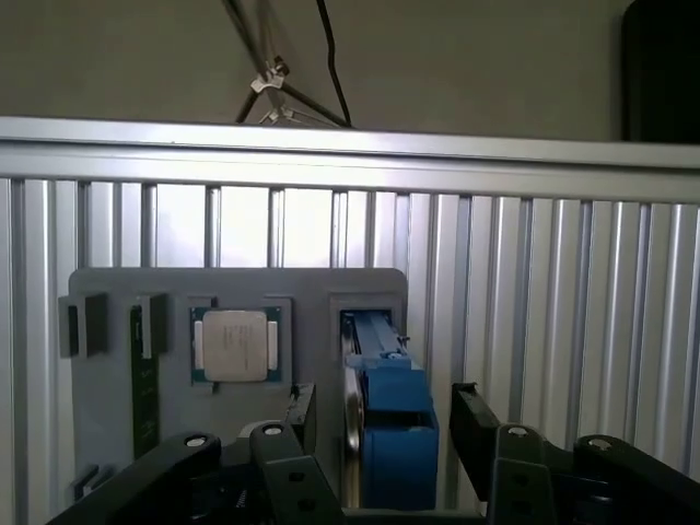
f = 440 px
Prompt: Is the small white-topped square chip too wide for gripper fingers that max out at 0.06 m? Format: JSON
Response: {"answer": false}

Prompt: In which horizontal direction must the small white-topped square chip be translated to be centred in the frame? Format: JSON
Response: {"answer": "right"}

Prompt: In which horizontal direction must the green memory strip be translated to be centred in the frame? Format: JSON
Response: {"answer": "right"}

